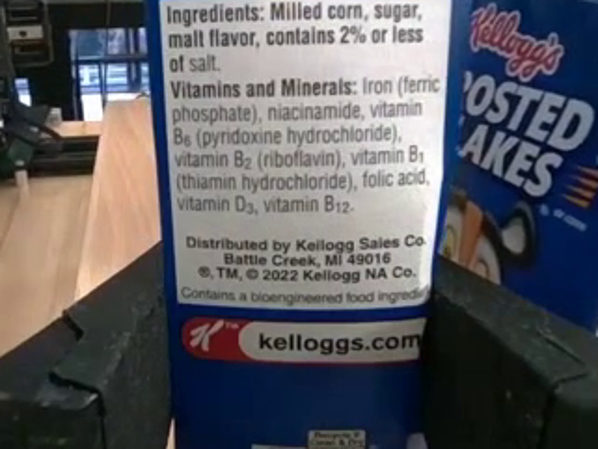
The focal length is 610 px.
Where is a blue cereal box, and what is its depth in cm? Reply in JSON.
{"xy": [302, 196], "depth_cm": 7.7}
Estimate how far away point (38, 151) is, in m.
0.697
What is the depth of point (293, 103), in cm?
7.4
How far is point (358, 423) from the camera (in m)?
0.087
